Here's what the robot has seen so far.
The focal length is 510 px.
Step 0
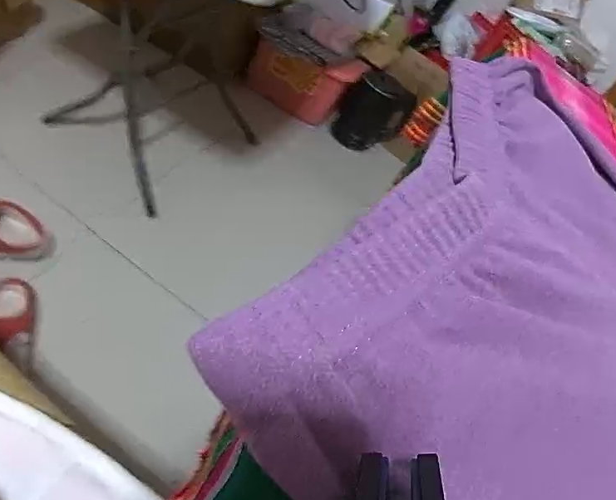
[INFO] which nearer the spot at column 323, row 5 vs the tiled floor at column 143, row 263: the tiled floor at column 143, row 263
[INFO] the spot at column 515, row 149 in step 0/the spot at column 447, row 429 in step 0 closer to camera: the spot at column 447, row 429 in step 0
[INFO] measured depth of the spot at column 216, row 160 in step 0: 125.8 cm
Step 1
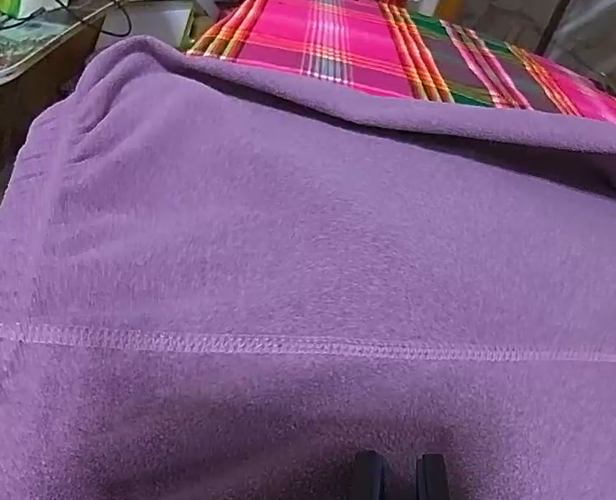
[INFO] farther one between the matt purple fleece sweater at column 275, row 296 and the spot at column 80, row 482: the matt purple fleece sweater at column 275, row 296
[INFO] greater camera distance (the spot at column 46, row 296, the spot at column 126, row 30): the spot at column 126, row 30
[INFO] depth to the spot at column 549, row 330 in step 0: 17.5 cm
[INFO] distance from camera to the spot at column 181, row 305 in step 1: 14.2 cm
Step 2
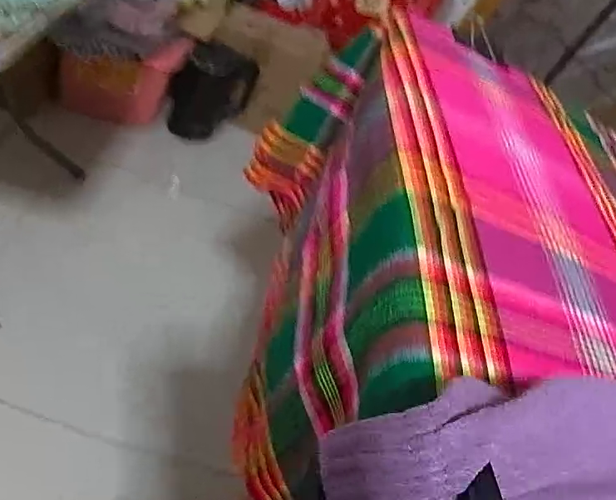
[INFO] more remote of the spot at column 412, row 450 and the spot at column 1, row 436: the spot at column 1, row 436
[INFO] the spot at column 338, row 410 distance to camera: 17.2 cm
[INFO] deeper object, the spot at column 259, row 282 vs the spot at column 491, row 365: the spot at column 259, row 282
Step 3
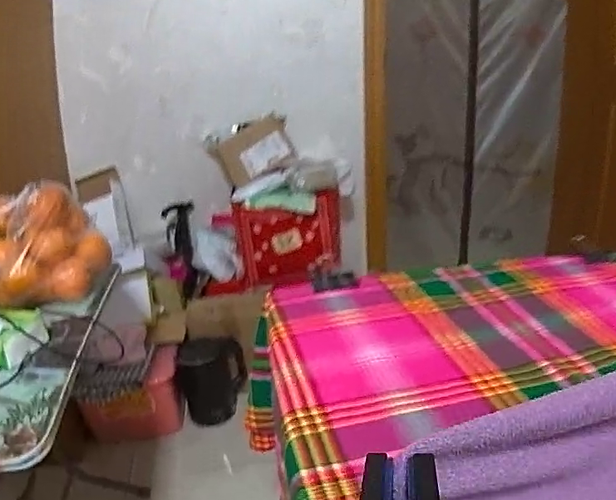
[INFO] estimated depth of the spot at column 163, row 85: 148.6 cm
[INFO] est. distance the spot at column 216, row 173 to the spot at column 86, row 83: 52.8 cm
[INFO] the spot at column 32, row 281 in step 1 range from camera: 14.0 cm
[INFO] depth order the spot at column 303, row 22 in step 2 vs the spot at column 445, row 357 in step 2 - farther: the spot at column 303, row 22 in step 2
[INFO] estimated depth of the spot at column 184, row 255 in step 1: 15.6 cm
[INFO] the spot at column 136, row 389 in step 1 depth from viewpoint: 12.0 cm
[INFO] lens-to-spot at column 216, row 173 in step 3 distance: 159.2 cm
